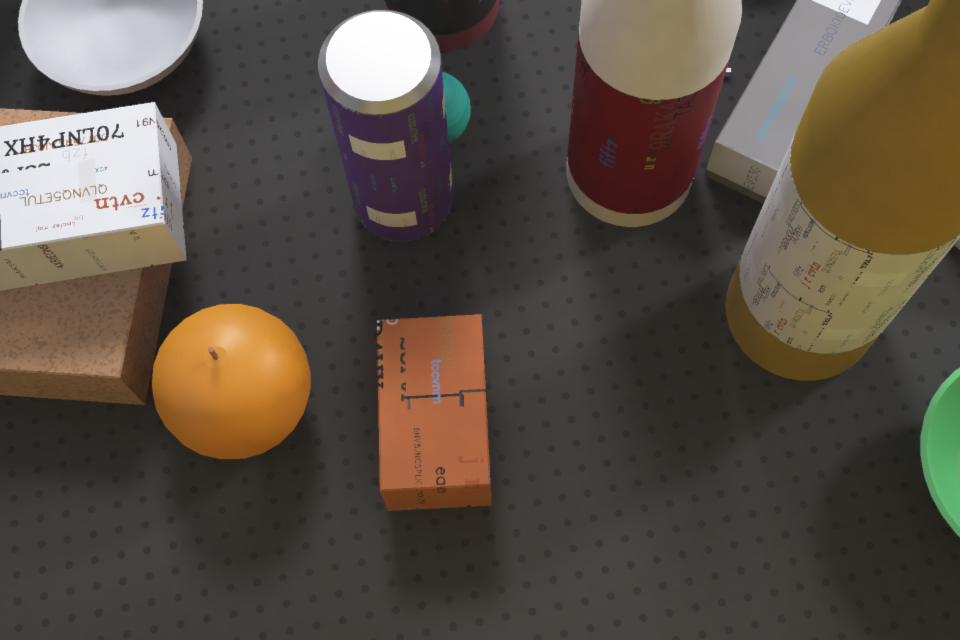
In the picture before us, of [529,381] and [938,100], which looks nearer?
[938,100]

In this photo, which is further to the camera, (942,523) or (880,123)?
(942,523)

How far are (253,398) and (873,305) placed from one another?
0.27 metres

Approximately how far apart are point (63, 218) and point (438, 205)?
7.06 inches

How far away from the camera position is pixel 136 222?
1.767 ft

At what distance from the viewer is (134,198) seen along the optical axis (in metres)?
0.54

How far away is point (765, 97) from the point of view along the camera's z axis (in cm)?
60.9

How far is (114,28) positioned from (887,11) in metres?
0.42

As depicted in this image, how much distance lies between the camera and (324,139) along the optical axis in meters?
0.65

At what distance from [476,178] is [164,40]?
19.6 centimetres

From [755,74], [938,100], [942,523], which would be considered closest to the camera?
[938,100]

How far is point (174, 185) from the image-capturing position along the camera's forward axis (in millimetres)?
577

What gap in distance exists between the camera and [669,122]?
1.732 ft

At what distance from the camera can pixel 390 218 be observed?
59.5 centimetres

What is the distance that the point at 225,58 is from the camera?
0.67 m

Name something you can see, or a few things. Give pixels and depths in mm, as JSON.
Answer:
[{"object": "bowl", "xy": [108, 41], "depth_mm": 670}]

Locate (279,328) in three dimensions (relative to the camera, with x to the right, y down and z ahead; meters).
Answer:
(-0.093, 0.004, 0.552)

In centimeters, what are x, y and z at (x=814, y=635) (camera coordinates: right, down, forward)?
(15.4, 14.5, 54.6)
